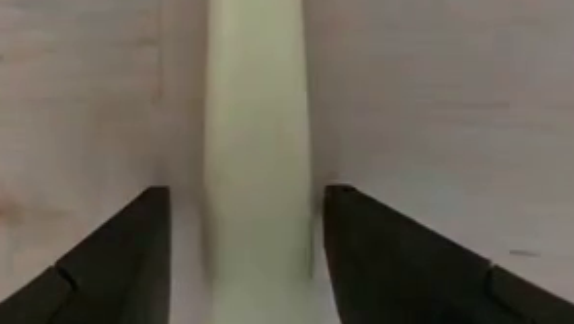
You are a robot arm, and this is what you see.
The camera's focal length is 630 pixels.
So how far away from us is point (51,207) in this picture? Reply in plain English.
The camera depth at point (51,207) is 114 mm.
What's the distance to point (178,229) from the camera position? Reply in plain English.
The estimated depth of point (178,229) from the camera is 120 mm.
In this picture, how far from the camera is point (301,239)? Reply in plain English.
From the viewpoint of this photo, point (301,239) is 112 mm away.
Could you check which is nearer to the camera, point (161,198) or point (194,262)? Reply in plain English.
Comparing point (161,198) and point (194,262), the smaller distance from the camera belongs to point (161,198).
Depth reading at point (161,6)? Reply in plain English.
The image puts point (161,6) at a depth of 101 mm.
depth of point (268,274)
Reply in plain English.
Point (268,274) appears at a camera distance of 112 mm.
